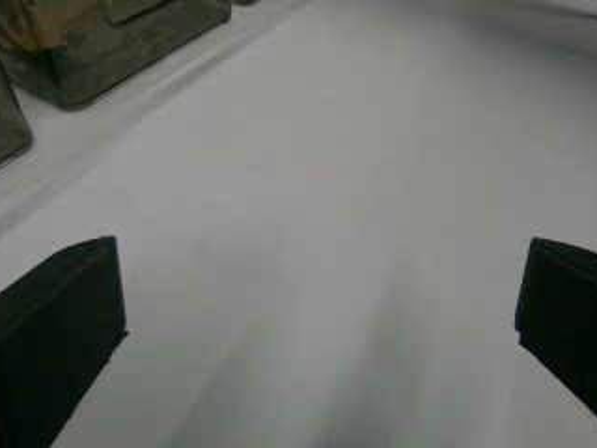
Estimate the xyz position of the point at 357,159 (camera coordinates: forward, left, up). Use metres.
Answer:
(0.207, -0.030, 0.033)

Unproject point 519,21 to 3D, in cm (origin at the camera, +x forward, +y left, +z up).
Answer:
(35.1, -18.9, 17.3)

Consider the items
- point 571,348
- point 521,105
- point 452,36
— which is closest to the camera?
point 571,348

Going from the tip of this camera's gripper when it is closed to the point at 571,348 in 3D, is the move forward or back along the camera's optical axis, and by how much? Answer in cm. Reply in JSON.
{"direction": "back", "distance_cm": 3.6}

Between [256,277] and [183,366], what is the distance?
0.137 ft

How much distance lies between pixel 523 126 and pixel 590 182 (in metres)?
0.05

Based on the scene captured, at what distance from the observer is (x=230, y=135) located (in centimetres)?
20.8

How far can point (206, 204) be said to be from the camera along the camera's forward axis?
0.18 metres

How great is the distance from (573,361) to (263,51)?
249mm

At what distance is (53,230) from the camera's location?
0.514 ft

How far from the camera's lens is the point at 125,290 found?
5.68 inches

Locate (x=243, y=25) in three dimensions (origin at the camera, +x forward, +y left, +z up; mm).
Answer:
(289, 40, 143)

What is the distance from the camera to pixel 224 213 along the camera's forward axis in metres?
0.17

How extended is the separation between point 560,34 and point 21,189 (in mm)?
404

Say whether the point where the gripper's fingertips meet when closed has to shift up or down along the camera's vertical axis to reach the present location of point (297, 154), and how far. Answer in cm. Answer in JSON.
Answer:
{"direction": "up", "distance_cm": 4.3}

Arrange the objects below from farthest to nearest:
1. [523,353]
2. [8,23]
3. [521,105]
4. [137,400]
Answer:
[521,105], [8,23], [523,353], [137,400]

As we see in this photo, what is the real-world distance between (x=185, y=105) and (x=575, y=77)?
272 millimetres

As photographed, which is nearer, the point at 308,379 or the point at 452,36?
the point at 308,379

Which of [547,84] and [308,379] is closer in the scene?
[308,379]

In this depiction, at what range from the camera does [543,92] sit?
274 mm

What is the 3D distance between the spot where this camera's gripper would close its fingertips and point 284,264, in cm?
4.9

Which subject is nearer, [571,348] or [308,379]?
[571,348]

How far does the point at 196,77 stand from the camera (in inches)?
9.38

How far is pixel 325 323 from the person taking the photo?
146 millimetres

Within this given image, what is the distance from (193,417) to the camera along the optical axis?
0.394ft

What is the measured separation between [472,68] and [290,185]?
0.598 ft

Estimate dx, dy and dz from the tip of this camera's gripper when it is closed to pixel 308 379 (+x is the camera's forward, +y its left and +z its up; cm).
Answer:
(1.8, 0.2, -4.3)
